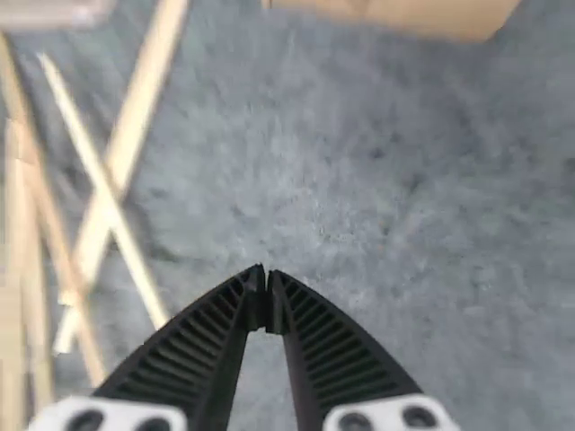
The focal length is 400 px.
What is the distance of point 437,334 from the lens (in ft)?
0.651

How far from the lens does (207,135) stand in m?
0.195

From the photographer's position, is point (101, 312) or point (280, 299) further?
point (101, 312)

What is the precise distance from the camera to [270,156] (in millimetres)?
195

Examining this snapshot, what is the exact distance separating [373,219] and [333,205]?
2.0 cm

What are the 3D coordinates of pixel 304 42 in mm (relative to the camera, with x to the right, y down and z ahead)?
(3, -81, 189)

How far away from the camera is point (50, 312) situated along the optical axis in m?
0.206

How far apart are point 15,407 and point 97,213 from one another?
11.5cm

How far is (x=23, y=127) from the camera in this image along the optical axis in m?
0.195

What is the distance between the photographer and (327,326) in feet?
0.324

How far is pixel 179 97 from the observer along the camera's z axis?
0.637 ft

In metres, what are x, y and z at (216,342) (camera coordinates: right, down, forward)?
(-0.018, 0.029, 0.094)

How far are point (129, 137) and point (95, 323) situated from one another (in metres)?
0.096

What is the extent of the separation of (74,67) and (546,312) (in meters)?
0.255

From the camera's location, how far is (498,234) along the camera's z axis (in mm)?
193

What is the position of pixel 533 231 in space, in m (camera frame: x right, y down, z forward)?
(0.111, 0.007, 0.192)

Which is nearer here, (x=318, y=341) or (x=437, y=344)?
(x=318, y=341)

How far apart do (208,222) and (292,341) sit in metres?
0.115

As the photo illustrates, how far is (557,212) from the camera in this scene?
0.191 meters

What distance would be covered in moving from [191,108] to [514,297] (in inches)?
7.06

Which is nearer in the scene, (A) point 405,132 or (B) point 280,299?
(B) point 280,299
